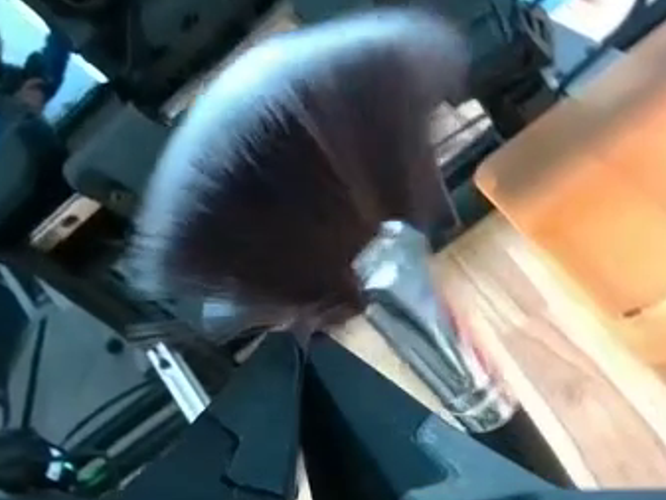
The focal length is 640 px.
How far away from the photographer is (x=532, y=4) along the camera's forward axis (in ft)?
1.700

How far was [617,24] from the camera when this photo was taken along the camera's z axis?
2.001ft

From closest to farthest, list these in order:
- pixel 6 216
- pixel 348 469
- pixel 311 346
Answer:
pixel 348 469
pixel 311 346
pixel 6 216

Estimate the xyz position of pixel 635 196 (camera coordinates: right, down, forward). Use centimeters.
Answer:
(21.5, -3.8, 49.6)

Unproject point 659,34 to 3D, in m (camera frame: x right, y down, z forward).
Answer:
(0.233, -0.156, 0.500)

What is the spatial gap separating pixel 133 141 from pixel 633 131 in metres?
0.464

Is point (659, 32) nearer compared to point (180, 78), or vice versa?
point (180, 78)

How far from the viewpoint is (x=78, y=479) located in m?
0.666

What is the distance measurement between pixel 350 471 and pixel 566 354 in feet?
1.334

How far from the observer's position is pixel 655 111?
20.64 inches

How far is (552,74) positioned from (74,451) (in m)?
0.614

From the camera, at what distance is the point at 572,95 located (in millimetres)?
527

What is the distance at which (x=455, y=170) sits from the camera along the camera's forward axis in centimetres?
58.8

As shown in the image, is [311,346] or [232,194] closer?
[311,346]

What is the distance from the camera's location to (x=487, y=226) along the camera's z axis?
565 mm

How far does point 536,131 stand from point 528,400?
0.674 feet

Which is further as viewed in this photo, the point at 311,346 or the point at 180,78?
the point at 180,78

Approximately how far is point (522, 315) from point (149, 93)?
0.377 m

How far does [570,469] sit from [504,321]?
12.3 centimetres

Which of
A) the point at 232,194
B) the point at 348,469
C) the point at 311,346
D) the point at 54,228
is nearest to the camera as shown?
the point at 348,469

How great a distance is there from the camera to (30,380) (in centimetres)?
291.3

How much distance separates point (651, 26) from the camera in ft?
1.867

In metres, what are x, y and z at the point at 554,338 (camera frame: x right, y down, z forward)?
(0.149, 0.061, 0.464)
